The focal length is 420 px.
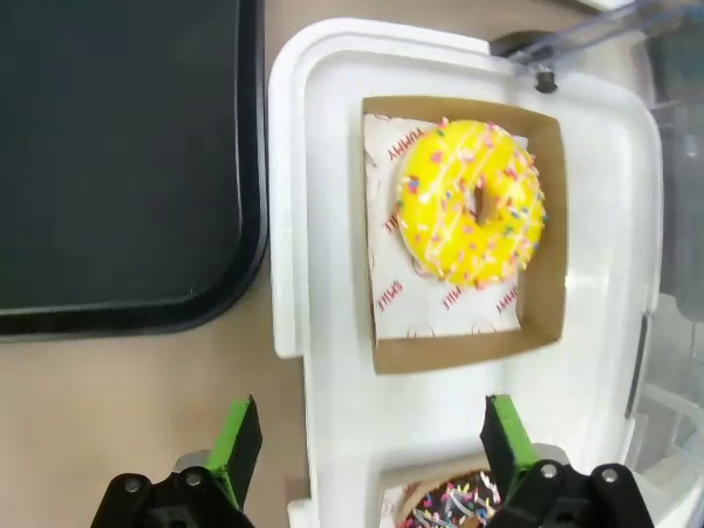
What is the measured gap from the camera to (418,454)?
265 mm

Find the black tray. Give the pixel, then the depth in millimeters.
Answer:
(108,149), 200 millimeters

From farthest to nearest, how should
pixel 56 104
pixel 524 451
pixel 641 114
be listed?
pixel 641 114 → pixel 56 104 → pixel 524 451

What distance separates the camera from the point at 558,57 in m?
0.19

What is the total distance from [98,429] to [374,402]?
0.574ft

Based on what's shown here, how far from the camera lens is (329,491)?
0.25 meters

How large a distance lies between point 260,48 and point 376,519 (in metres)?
0.30

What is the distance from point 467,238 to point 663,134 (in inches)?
9.11

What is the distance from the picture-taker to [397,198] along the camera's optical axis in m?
0.22

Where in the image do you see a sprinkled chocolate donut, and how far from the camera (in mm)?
[448,512], 235 mm

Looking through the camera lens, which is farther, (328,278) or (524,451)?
(328,278)

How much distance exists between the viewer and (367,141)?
216mm

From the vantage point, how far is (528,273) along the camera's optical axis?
26.1 centimetres

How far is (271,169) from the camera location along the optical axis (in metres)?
0.20

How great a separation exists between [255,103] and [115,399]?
189 mm

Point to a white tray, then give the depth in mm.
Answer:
[330,159], 224 mm

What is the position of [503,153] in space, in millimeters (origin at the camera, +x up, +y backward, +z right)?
(61, -216, 83)

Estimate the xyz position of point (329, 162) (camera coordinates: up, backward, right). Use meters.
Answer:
(0.055, -0.224, -0.012)

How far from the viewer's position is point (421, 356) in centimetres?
23.2

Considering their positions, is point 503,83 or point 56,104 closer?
point 56,104
